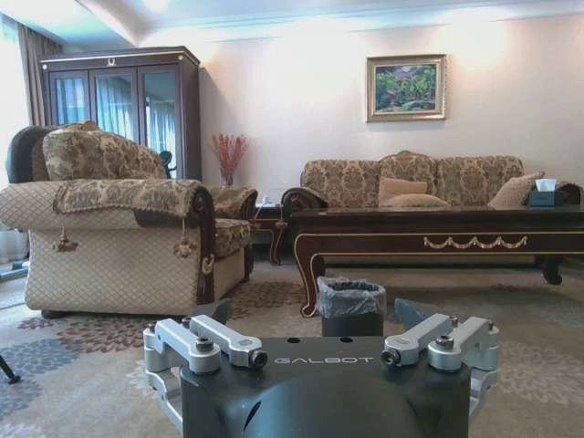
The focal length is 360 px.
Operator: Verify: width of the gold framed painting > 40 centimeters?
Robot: yep
